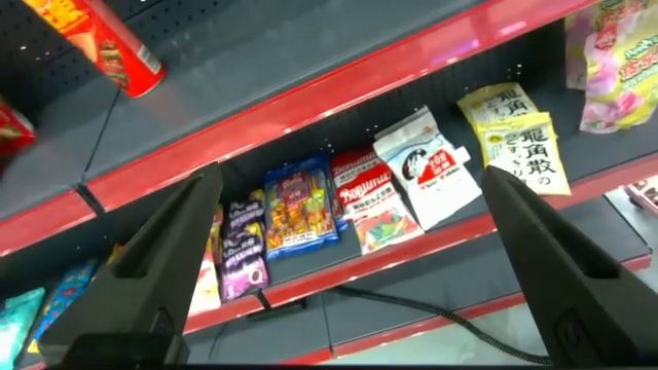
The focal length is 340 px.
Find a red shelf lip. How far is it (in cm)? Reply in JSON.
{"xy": [499, 20], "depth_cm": 31.2}
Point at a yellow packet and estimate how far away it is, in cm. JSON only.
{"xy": [499, 102], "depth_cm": 72.0}
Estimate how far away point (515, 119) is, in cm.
68.3
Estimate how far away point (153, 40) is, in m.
0.564
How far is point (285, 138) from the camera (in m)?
0.772
